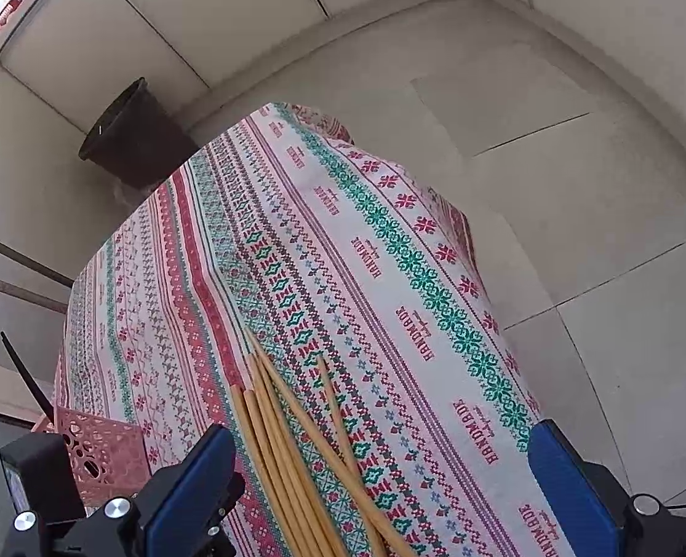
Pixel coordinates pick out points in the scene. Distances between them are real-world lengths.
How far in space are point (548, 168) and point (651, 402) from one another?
15.12 inches

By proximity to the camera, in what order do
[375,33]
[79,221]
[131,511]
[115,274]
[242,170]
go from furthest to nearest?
[375,33]
[79,221]
[115,274]
[242,170]
[131,511]

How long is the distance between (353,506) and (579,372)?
342 mm

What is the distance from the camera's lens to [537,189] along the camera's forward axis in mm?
518

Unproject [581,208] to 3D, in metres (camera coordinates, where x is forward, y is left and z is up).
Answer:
(0.473, -0.344, 0.113)

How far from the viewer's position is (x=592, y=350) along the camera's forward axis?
39.1 cm

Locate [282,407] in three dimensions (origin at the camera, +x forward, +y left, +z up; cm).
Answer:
(25.2, 4.4, -8.9)

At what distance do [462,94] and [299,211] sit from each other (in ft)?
1.80

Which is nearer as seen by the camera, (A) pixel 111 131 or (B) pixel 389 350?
(B) pixel 389 350

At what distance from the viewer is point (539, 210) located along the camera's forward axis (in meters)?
0.50

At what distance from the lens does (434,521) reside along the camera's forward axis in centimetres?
17.5

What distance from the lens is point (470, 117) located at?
2.092 feet

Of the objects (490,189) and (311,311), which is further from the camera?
(490,189)

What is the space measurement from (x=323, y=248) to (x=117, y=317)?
0.906ft

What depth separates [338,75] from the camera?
89.1 centimetres

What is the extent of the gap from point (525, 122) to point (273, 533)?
2.277 feet

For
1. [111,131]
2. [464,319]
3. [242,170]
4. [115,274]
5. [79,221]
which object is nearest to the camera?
[464,319]

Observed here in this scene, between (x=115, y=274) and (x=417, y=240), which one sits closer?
(x=417, y=240)

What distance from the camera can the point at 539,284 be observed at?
459 millimetres

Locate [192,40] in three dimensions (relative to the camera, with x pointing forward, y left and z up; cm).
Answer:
(85.5, 43.6, 67.8)

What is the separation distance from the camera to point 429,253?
0.25m

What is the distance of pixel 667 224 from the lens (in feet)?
1.31

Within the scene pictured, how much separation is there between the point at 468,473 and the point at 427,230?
163 millimetres
